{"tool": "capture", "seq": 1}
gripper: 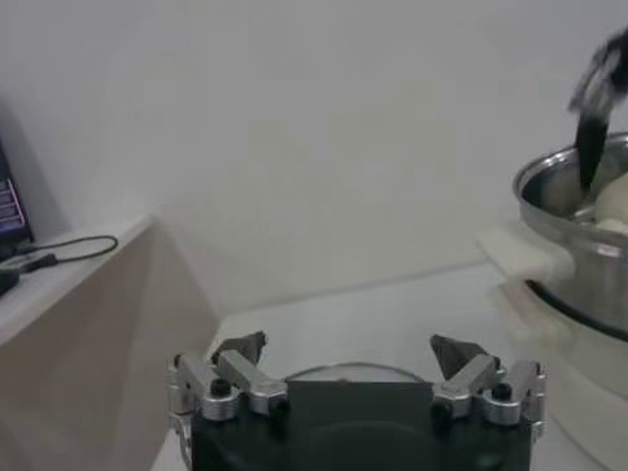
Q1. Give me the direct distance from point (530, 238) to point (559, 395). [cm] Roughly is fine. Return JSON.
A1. {"estimate_cm": 15}

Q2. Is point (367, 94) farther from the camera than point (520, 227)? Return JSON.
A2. {"estimate": true}

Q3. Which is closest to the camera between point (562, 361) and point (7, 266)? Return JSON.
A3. {"estimate": "point (562, 361)"}

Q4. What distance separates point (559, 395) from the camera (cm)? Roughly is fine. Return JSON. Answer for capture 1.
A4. {"estimate_cm": 36}

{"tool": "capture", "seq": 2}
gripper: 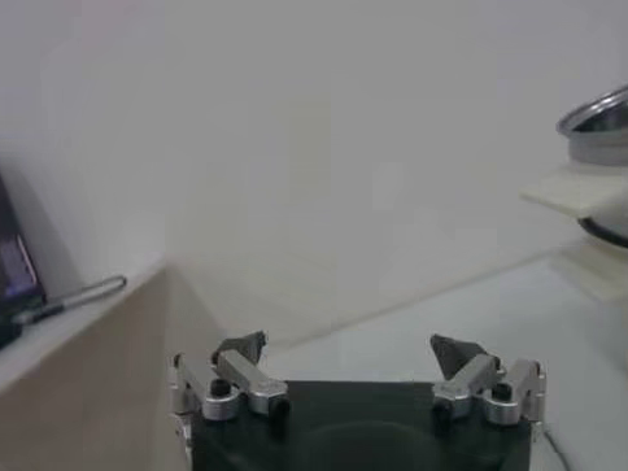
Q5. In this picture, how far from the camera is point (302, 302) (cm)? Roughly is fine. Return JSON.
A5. {"estimate_cm": 65}

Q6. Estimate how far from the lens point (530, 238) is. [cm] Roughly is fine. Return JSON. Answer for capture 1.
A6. {"estimate_cm": 31}

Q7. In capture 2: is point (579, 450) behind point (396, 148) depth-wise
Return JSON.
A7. {"estimate": false}

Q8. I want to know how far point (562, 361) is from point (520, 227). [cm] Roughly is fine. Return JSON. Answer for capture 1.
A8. {"estimate_cm": 12}

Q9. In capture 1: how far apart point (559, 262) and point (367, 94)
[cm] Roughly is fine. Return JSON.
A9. {"estimate_cm": 39}

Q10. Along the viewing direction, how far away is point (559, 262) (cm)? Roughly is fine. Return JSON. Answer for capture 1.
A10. {"estimate_cm": 28}

